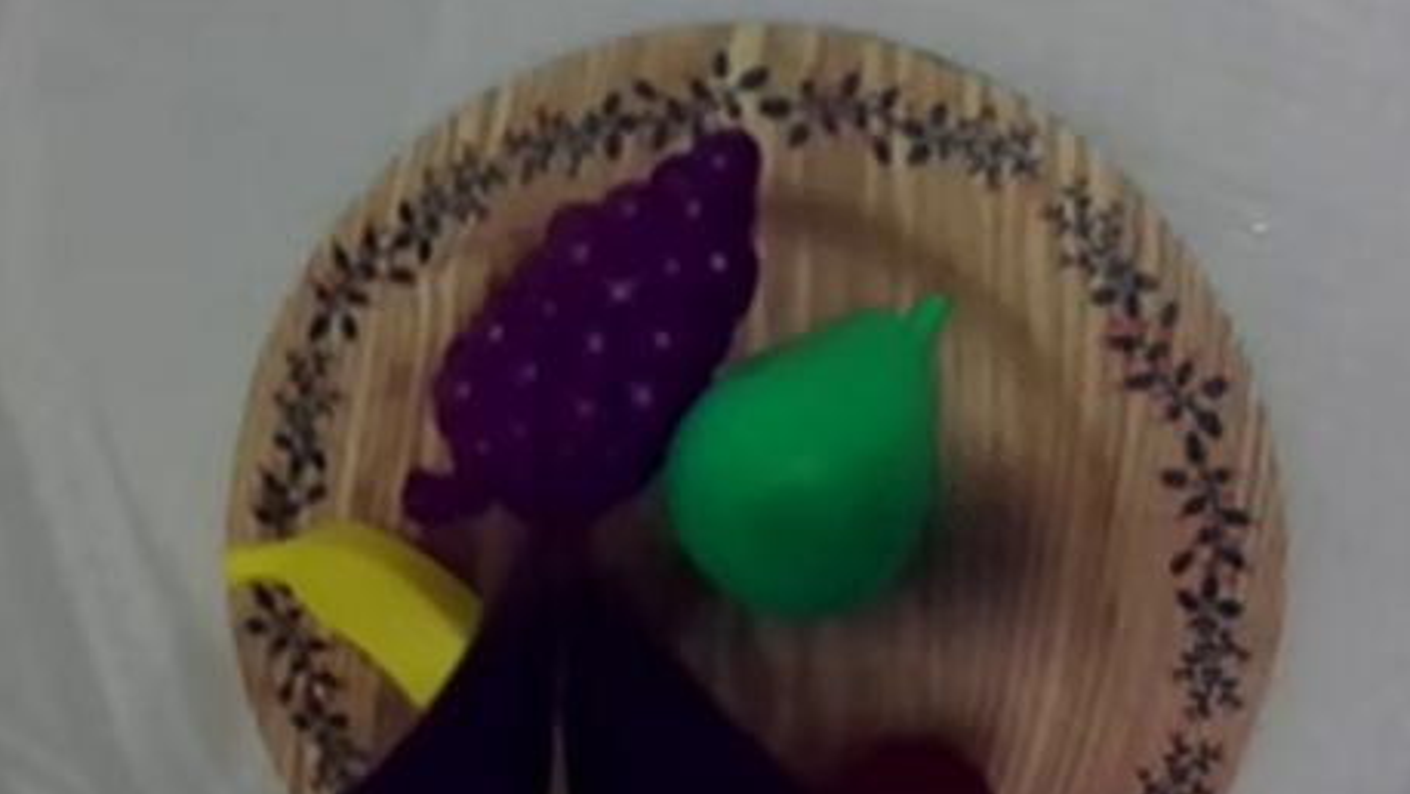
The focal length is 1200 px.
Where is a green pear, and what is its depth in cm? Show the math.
Location: (801, 453)
Opposite edges: (792, 613), (810, 334)
Size in the image = √((810 − 792)² + (613 − 334)²) = 280 px
Physical size ≈ 7.6 cm
Depth = focal length × physical size / size in the image = 1200 × 7.6 / 280 = 32.6 cm
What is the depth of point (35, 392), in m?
0.445
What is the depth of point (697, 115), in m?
0.346
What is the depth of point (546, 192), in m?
0.362
